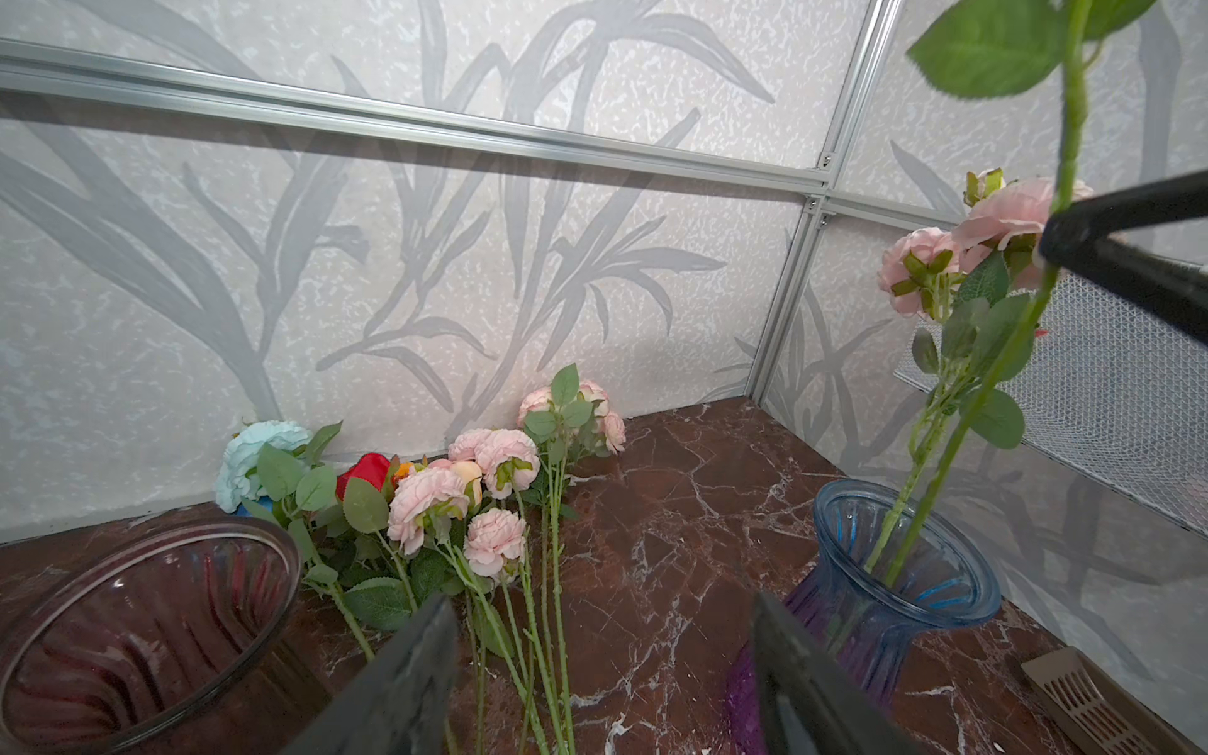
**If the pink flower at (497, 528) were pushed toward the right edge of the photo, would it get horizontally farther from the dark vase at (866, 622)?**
No

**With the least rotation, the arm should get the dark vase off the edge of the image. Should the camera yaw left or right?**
Left

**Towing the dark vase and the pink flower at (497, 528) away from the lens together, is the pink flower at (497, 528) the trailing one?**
No

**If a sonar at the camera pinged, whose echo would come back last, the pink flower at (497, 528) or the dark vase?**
The pink flower

